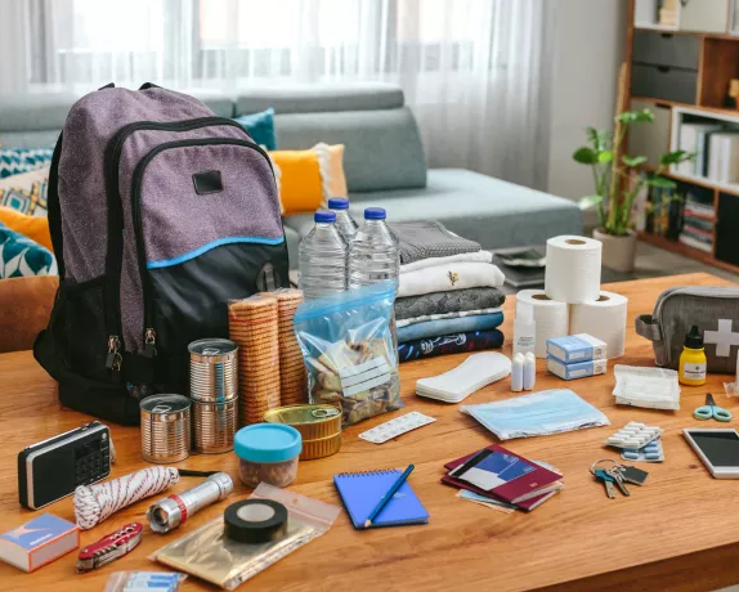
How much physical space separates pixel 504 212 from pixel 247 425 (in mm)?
2755

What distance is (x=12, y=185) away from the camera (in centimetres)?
324

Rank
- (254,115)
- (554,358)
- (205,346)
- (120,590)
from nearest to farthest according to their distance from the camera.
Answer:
(120,590) → (205,346) → (554,358) → (254,115)

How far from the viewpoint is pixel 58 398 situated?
1641mm

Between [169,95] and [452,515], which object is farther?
[169,95]

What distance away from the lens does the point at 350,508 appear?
1.31 meters

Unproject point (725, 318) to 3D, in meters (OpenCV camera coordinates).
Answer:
(0.58, 0.04, 1.76)

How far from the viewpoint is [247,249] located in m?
1.61

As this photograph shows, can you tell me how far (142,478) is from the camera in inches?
52.3

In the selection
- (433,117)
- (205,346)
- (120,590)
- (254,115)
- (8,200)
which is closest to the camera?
(120,590)

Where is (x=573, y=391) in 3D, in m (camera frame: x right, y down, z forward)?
(0.32, 0.15, 1.70)

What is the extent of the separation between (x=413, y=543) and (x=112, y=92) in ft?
2.67

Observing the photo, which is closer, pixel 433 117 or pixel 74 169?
pixel 74 169

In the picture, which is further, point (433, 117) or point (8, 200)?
point (433, 117)

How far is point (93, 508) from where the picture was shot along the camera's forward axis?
1264mm

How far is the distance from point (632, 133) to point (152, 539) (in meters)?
4.66

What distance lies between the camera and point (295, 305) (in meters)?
1.53

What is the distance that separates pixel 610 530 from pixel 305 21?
3746mm

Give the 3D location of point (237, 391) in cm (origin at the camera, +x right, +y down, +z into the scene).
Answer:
(-18, 13, 149)

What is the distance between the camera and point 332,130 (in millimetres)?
4322

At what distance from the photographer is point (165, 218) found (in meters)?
1.50

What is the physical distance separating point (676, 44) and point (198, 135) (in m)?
3.93

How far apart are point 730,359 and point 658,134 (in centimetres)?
373
